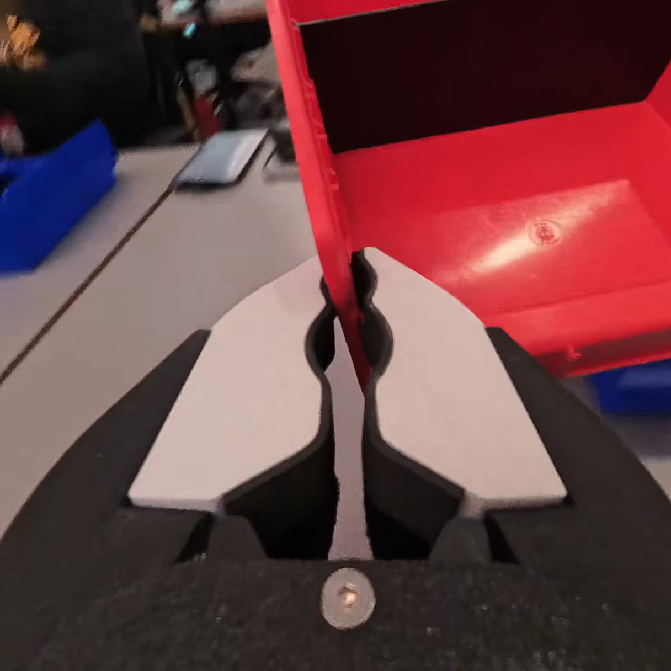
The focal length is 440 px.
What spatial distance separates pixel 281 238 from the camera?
547mm

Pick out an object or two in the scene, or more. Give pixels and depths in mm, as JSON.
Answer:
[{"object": "black divider", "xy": [501, 58], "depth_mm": 193}, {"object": "red bin", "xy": [570, 218], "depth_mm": 203}, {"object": "grey table", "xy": [112, 333], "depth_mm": 466}]

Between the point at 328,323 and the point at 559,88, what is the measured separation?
0.669 ft

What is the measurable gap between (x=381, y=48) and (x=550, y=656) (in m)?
0.209

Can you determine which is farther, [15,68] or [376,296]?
[15,68]

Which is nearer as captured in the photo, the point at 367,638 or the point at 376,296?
the point at 367,638

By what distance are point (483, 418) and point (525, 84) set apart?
20.6 cm

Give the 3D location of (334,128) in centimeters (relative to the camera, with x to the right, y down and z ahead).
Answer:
(0.0, -10.7, 21.8)

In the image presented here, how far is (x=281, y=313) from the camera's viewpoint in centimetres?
10.0

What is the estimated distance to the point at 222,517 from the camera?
0.065 m

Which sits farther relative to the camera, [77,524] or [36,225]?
[36,225]

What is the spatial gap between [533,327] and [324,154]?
3.30 inches

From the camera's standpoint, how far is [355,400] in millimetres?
362

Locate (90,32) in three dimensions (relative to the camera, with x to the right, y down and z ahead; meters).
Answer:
(-0.531, -0.663, 0.926)

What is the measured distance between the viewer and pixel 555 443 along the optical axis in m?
0.071

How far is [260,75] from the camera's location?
3411 millimetres

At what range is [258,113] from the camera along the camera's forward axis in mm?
2879

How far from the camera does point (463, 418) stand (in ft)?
0.248
